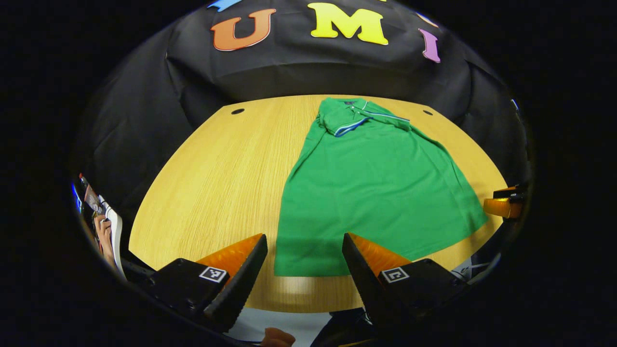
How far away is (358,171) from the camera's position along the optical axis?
0.782ft

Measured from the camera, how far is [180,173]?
0.263m

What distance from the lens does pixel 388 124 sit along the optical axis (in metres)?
0.343

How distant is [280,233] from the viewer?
172mm

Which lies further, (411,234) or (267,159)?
(267,159)

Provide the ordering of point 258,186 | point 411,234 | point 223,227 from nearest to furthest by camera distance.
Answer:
point 411,234
point 223,227
point 258,186

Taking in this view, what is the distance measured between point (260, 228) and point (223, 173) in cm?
14.5

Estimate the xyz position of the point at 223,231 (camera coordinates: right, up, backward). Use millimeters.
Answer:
(-113, -85, -174)

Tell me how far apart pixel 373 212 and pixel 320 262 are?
99 mm

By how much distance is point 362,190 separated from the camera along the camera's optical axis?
21.2 cm

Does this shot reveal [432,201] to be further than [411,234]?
Yes

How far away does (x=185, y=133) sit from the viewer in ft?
1.849

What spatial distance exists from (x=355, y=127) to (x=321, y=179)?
18.7 centimetres

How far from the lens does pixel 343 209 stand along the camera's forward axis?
0.630ft

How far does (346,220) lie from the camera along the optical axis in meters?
0.181

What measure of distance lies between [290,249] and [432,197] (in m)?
0.230

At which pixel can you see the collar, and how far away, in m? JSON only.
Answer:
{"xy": [348, 103], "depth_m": 0.467}

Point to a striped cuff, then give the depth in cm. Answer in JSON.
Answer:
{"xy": [349, 127], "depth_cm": 31.8}

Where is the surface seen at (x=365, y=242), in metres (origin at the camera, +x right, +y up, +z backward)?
(0.052, -0.068, -0.120)
